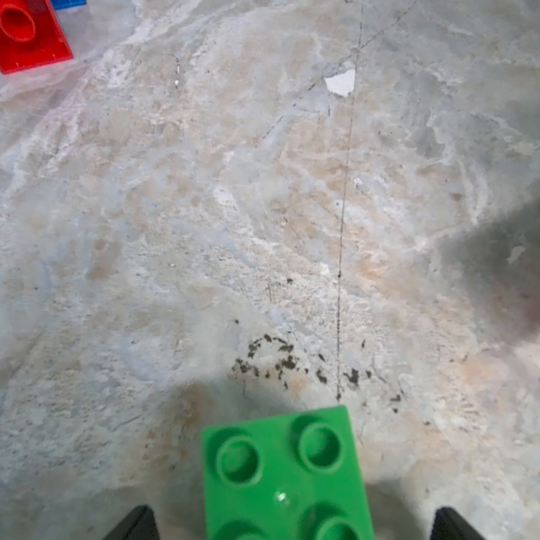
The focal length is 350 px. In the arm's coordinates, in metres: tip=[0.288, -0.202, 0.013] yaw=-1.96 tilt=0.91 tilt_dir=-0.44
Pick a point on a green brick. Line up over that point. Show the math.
Green brick: pixel (291, 515)
Spot straight below the gripper: (294, 517)
Gap right in the picture ~ -0.002 m
Gap up in the picture ~ 0.002 m
Picture right, in the arm's axes = (cos(yaw), sin(yaw)) = (cos(-1.96), sin(-1.96)) = (-0.379, -0.925)
Picture up, in the arm's axes = (-sin(yaw), cos(yaw)) = (0.925, -0.379)
Move = gap right * picture right + gap up * picture up = -0.002 * (-0.379, -0.925) + 0.002 * (0.925, -0.379) = (0.003, 0.001) m
New position = tip + move = (0.288, -0.202) + (0.003, 0.001) = (0.291, -0.201) m
Distance to move = sqrt(0.003**2 + 0.001**2) = 0.003 m
Already lined up (within 0.02 m)? 0.003 < 0.02, so yes
